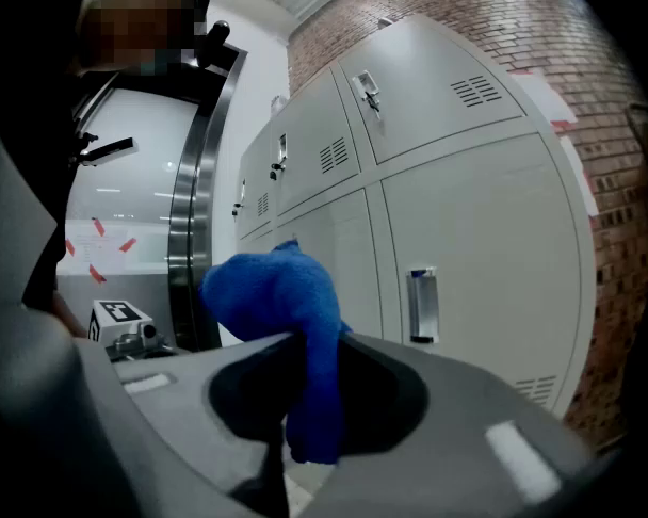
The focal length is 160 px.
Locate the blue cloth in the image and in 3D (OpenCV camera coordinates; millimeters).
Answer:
(272, 291), at (-32, 21, 98)

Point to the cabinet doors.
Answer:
[480, 258]

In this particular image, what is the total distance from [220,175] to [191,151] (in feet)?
0.980

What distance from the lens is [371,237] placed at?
25.5cm

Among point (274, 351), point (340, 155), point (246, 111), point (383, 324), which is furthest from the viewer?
point (246, 111)

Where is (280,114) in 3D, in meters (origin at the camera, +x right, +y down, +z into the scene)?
(-0.153, -0.514, 0.442)

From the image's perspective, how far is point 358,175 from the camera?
10.47 inches

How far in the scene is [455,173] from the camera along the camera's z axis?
167 mm

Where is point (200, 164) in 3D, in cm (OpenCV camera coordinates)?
(-54.7, -41.5, 54.2)

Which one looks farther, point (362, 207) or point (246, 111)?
point (246, 111)

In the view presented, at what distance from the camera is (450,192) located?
17.5 centimetres

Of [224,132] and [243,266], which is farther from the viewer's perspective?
[224,132]

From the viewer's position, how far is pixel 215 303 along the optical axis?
0.321ft

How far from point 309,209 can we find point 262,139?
17.73 inches

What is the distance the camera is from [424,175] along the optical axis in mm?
195

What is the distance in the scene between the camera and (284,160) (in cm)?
41.6

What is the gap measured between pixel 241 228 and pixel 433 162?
2.136ft

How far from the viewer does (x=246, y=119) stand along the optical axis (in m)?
0.690

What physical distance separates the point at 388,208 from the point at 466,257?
13.1cm
